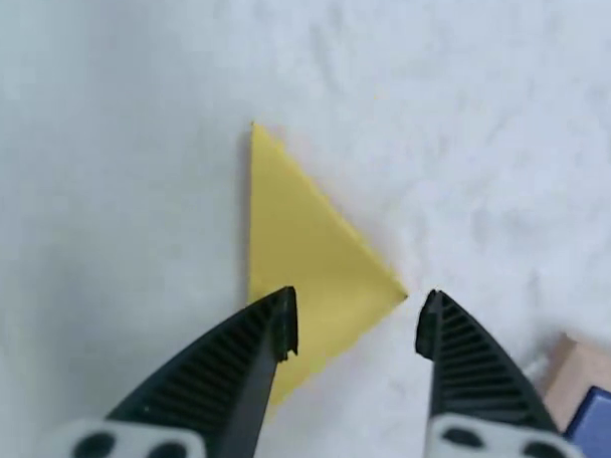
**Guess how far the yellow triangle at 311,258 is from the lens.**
Looks like 14.7 centimetres.

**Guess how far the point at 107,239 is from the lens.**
Looks like 17.5 centimetres.

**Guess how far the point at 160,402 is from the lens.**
Looks like 8.3 centimetres.

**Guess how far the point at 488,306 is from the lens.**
Looks like 14.7 centimetres.

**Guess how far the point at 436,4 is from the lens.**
Looks like 13.1 centimetres.

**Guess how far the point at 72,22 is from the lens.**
Looks like 15.7 centimetres.

